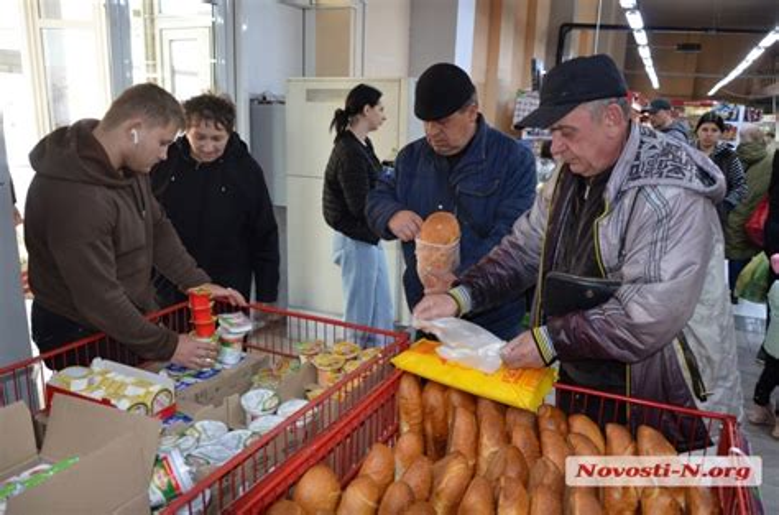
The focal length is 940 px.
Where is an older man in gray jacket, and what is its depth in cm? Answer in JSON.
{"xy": [622, 244], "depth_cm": 221.1}
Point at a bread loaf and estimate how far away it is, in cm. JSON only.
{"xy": [658, 448], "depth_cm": 187.7}
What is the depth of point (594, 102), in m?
2.233
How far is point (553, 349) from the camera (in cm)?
210.9
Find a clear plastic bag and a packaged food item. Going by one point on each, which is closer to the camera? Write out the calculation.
Clear plastic bag: at (465, 343), depth: about 213.8 cm
Packaged food item: at (168, 477), depth: about 179.2 cm
Comparison: 179.2 < 213.8
Closer to the camera: packaged food item
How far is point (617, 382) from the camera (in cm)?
234.6
